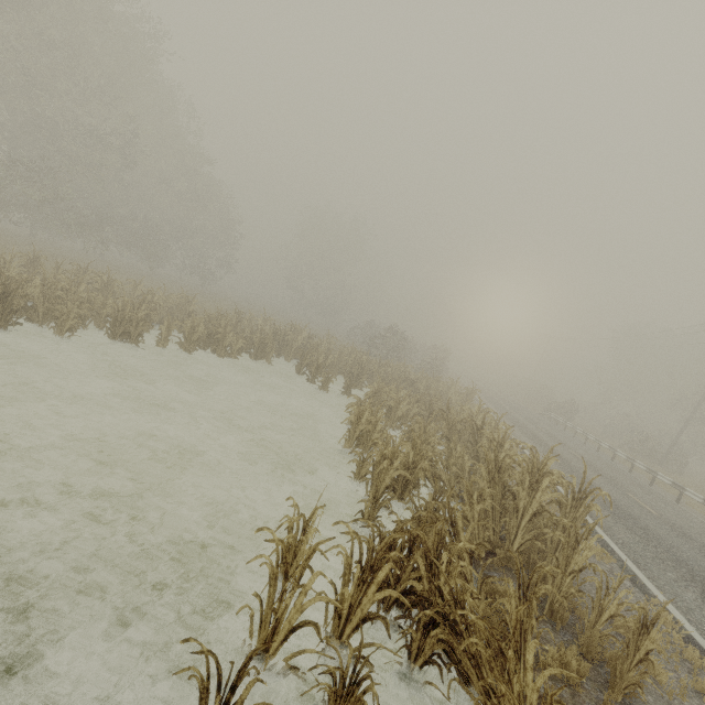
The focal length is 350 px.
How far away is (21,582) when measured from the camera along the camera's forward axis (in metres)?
3.86

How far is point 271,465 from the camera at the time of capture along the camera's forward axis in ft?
27.3

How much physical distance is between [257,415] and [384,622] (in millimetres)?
8199

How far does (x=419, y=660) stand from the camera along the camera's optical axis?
152 inches

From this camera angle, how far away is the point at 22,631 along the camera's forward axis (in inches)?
135

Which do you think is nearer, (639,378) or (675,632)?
(675,632)

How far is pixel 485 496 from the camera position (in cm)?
665

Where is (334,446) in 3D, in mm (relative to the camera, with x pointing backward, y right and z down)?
(-10852, -560, 2899)

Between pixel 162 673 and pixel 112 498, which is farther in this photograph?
pixel 112 498

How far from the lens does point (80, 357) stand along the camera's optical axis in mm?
10469

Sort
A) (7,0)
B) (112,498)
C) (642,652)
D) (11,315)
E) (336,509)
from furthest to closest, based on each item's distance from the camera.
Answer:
(7,0) > (11,315) > (336,509) > (112,498) > (642,652)

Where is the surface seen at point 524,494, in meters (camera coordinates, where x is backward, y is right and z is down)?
(-6.24, 3.05, 2.51)

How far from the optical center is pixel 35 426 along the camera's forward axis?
21.7ft

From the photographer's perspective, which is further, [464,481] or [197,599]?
[464,481]

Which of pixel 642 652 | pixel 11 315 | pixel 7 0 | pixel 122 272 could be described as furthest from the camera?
pixel 122 272

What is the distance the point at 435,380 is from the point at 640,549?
43.7 ft

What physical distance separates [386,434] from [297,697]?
5.62m

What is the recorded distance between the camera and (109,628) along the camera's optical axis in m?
3.71

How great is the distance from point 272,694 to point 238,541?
223 centimetres

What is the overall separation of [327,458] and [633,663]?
23.0 feet

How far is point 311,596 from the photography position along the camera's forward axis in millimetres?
5031
